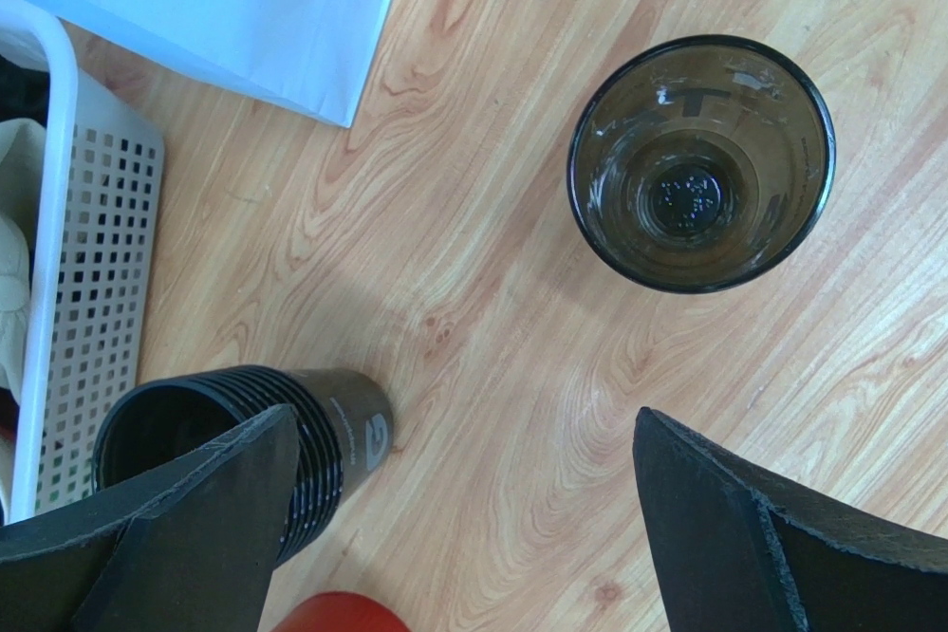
Input: For a grab at the centre of this view, which way should the robot correct to get the white paper bag at pixel (284, 50), left or right?
Output: Left
Input: For the slowest grab of the glossy dark lidless cup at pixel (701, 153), should the gripper parked at the right or left edge of the picture be used?
Output: Left
Input: If this photo were printed as a transparency, would the glossy dark lidless cup appear on the right or left when viewed face-down?
Output: Left
